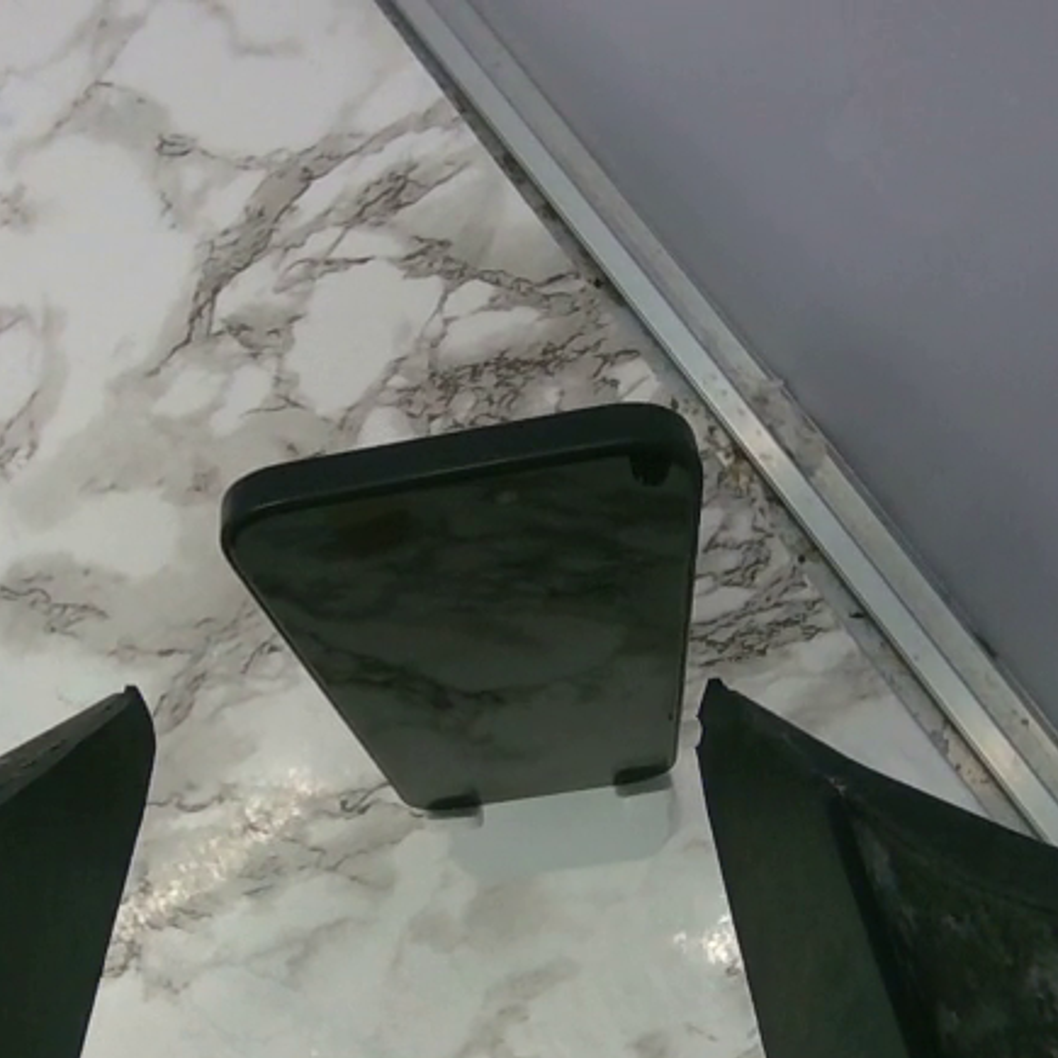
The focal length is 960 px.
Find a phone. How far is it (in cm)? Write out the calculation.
Pixel: (480, 589)
Opposite edges: (298, 651), (691, 582)
Apparent size = √((691 - 298)² + (651 - 582)²) = 399 px
Real size ≈ 6.8 cm
Distance from the camera = focal length · real size / apparent size = 960 · 6.8 / 399 = 16.4 cm
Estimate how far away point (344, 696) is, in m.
0.18
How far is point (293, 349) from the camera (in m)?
0.32
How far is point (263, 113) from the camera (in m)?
0.33
